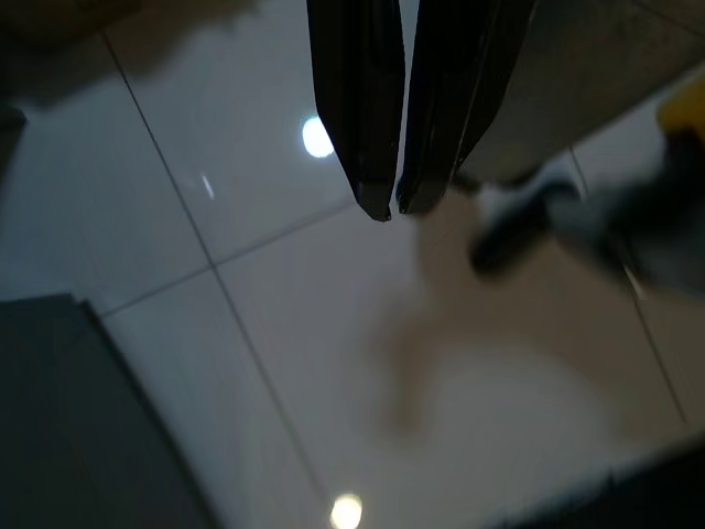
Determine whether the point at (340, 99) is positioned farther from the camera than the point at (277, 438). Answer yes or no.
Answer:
No
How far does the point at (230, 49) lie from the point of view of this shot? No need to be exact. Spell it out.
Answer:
Six hundred seventy-nine millimetres
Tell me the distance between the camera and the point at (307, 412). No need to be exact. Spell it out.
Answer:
Seven hundred six millimetres
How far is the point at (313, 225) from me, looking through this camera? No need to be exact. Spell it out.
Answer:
Six hundred eighty-seven millimetres
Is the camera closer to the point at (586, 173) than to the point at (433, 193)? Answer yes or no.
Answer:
No
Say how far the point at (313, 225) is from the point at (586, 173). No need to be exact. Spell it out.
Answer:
Four hundred thirty-two millimetres
